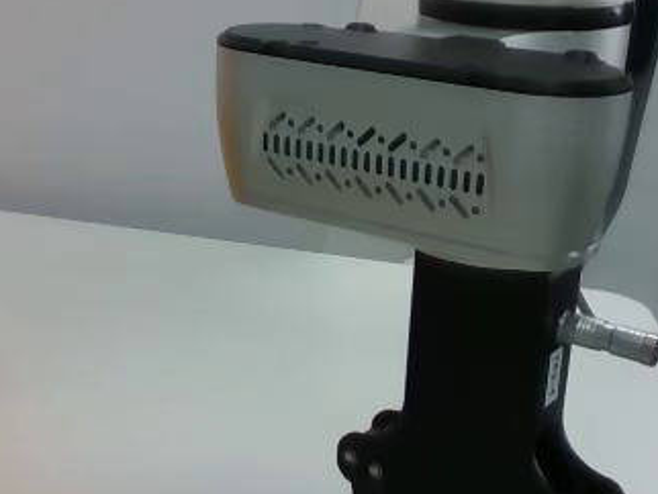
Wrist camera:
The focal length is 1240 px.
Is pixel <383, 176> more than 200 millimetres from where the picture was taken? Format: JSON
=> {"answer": true}
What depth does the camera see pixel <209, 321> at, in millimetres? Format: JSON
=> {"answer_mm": 707}
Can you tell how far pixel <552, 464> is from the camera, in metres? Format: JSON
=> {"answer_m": 0.373}
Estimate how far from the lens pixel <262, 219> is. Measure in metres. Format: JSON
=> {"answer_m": 0.887}
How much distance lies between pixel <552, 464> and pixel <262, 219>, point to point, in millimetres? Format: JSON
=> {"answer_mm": 533}
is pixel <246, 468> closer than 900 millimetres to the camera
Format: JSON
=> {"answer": true}
